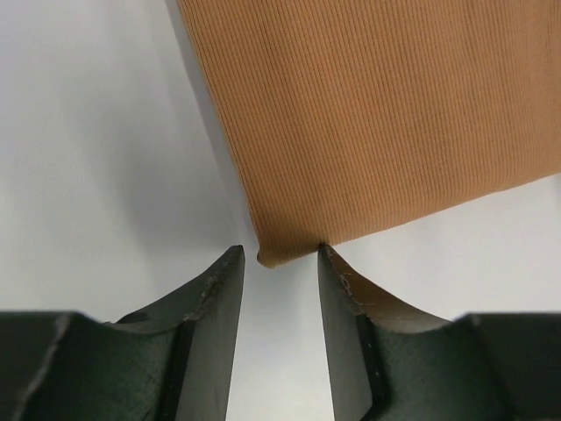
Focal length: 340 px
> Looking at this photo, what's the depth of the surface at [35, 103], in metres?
0.128m
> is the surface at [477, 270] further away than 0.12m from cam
Yes
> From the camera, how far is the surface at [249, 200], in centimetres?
14.6cm
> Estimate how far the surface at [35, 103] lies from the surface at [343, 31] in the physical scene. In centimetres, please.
12.1cm
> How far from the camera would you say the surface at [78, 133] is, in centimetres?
13.2cm
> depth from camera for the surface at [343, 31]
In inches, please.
5.3in
